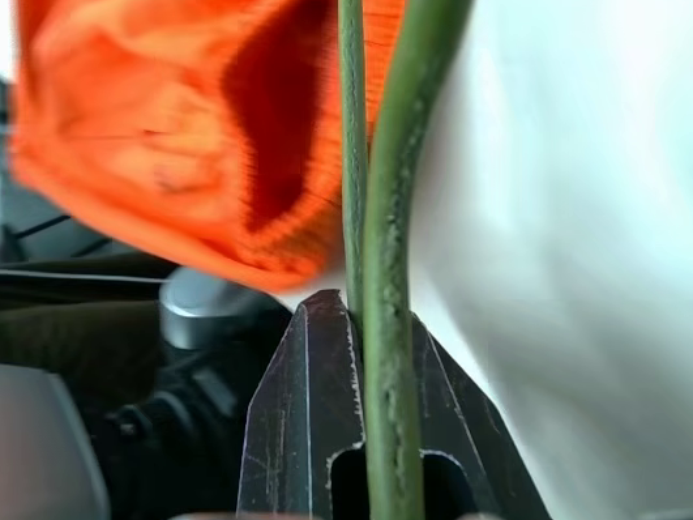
The spot at column 383, row 132 lies at roughly 6.4 centimeters from the camera.
The scene depth at the spot at column 503, row 438 is 6.4 centimeters.
The scene depth at the spot at column 175, row 443 is 30.4 centimeters.
The spot at column 419, row 373 sits 6.7 centimeters from the camera.
The spot at column 257, row 444 sits 6.2 centimeters from the camera.
The camera is separated from the spot at column 427, row 354 by 7.0 centimeters.
The vector from the spot at column 175, row 443 to the spot at column 252, row 440 has a length of 27.4 centimeters.
